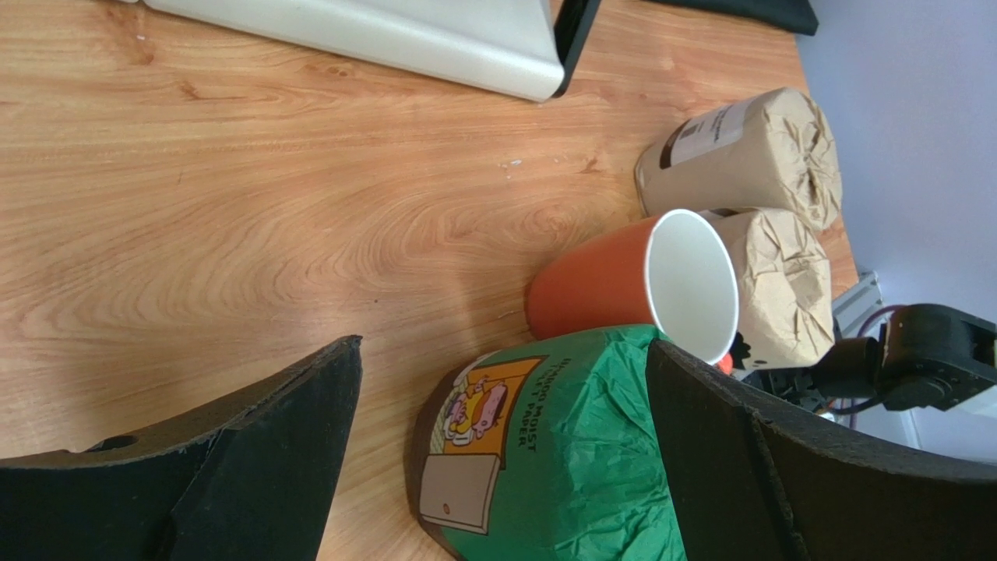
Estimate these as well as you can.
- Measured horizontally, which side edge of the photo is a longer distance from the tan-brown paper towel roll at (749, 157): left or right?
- Left
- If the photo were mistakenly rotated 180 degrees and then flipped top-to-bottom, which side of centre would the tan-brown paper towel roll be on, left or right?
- Left
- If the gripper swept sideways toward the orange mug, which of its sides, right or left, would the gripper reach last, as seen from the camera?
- Right
